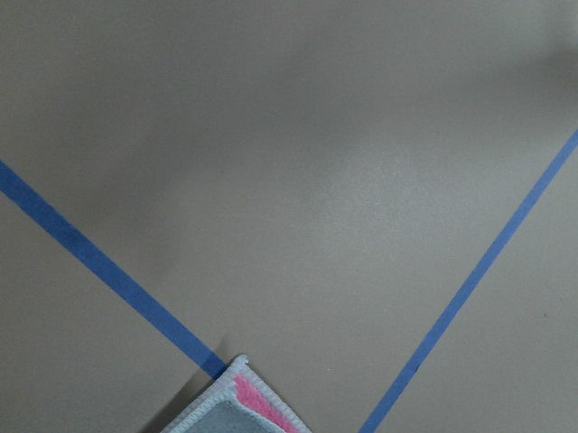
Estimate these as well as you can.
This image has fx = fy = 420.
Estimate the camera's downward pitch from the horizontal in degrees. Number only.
69
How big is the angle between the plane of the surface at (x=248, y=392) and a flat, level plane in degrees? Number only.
14
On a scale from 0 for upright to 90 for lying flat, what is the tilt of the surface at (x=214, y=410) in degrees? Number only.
75
